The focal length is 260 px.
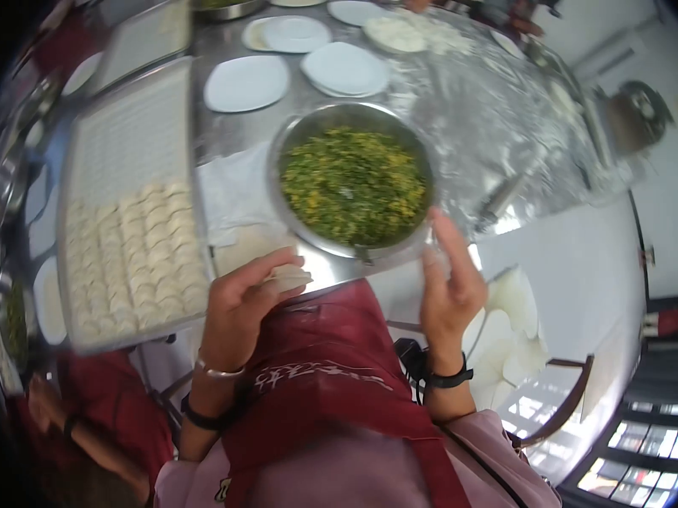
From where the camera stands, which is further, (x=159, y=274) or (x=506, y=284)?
(x=506, y=284)

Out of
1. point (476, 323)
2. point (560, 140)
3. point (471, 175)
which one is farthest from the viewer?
point (560, 140)

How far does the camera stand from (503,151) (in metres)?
0.577

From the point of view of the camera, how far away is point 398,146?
46.3cm

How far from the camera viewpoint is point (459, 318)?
9.00 inches

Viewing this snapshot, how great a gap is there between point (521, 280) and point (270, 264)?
0.750 m

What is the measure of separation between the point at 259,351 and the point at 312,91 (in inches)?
20.56

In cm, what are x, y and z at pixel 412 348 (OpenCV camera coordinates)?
(9.4, 12.3, 31.5)

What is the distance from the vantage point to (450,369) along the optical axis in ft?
0.851

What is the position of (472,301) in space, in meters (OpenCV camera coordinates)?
(0.124, 0.045, 0.218)

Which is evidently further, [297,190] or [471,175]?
[471,175]

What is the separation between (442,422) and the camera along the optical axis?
26.7cm

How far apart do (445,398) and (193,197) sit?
48.8 cm

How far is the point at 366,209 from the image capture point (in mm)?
430

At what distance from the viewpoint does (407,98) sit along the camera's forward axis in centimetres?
54.2

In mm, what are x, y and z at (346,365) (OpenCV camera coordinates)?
(9, 176, 386)

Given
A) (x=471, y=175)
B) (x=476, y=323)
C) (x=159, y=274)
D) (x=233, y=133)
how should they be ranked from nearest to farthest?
(x=159, y=274) → (x=233, y=133) → (x=471, y=175) → (x=476, y=323)

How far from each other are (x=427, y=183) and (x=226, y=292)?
1.234 ft

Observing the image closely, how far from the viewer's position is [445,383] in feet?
0.882

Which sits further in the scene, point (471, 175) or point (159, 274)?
point (471, 175)

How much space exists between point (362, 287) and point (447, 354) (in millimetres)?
317

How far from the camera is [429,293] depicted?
9.65 inches

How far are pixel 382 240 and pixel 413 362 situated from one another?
20.2cm
